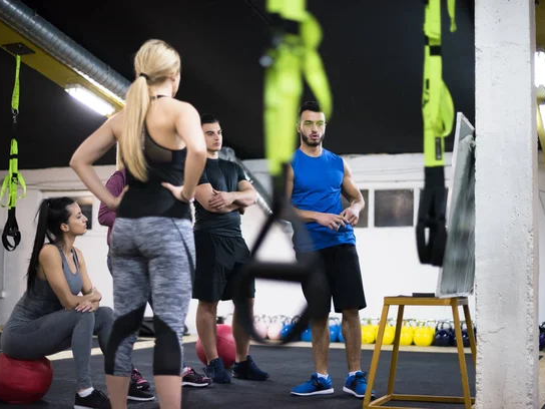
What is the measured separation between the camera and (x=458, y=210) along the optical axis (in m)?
2.74

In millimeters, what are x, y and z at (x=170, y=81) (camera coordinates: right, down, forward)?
(-289, -349, 1987)

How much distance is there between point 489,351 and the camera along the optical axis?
8.42 ft

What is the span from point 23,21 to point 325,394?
12.1 ft

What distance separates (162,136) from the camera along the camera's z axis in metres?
1.90

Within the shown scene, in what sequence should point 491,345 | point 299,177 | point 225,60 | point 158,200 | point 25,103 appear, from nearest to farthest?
point 158,200
point 491,345
point 299,177
point 225,60
point 25,103

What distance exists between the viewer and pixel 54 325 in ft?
9.22

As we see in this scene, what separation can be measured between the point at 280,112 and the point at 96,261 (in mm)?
7920

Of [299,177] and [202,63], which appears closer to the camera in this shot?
[299,177]

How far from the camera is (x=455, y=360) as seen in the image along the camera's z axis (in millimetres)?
5377

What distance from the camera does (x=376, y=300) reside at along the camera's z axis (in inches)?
298

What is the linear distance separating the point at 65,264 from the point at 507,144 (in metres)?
1.85

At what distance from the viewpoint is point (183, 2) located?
5288mm

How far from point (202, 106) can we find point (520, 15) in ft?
14.5

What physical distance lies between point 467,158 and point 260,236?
4.83 feet

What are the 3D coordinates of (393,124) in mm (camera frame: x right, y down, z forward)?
(1156, -763, 6689)

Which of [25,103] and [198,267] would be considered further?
[25,103]

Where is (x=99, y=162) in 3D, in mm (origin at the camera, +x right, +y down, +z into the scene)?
(-2120, -510, 8559)

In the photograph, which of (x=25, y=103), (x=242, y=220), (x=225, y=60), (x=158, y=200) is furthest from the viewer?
(x=242, y=220)

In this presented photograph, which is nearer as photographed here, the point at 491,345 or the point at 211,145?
the point at 491,345

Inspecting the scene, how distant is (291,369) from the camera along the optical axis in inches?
174

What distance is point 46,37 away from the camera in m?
5.41

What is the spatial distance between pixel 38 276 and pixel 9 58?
12.8 feet
